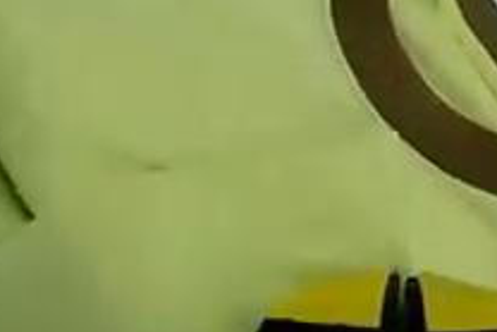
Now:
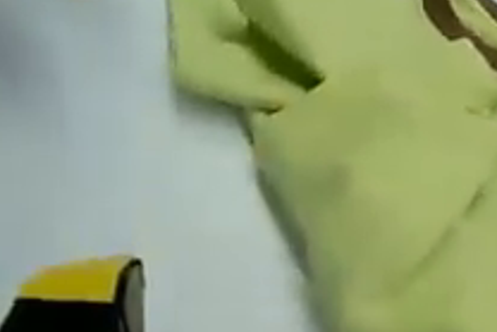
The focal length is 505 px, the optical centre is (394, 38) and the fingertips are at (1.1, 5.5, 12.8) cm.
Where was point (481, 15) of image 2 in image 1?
[448, 21]
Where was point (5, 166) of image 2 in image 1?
out of view
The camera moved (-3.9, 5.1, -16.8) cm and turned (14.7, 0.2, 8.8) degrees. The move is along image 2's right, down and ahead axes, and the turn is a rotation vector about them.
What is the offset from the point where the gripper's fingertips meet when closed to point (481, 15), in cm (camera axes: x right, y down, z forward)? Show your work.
Same point in image 1: (448, 21)
Lens distortion: small
With the camera's turn undone = (448, 21) rotated by (-14.7, -0.2, -8.8) degrees = (454, 144)
Parallax in y = 144 − 15 = 129 px
Pixels from centre = 144 − 38 = 106 px
Depth = (focal length × move down − pixels from centre × move ahead) / parallax = (505 × 5.1 − 106 × (-16.8)) / 129 = (2575.5 − (-1780.8)) / 129 = 4356.3 / 129 = 33.8 cm
Right of the camera = (x − centre x) × depth / focal length = (481 − 394) × 33.8 / 505 = 5.8 cm
Down from the camera = (y − centre y) × depth / focal length = (15 − 38) × 33.8 / 505 = -1.5 cm
From the fingertips = (right, down, depth) − fingertips = (5.8, -1.5, 33.8) − (1.1, 5.5, 12.8) = (4.7, -7.0, 21.0) cm
Between the fingers? no
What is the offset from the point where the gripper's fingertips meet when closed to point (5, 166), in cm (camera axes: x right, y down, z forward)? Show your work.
Same point in image 1: out of view, so can't triangulate
Estimated depth ≈ 18.1 cm
Right of the camera ≈ -18.4 cm
Down from the camera ≈ 6.0 cm
From the fingertips = (right, down, depth) − fingertips = (-18.4, 6.0, 18.1) − (1.1, 5.5, 12.8) = (-19.5, 0.5, 5.3) cm
Between the fingers? no
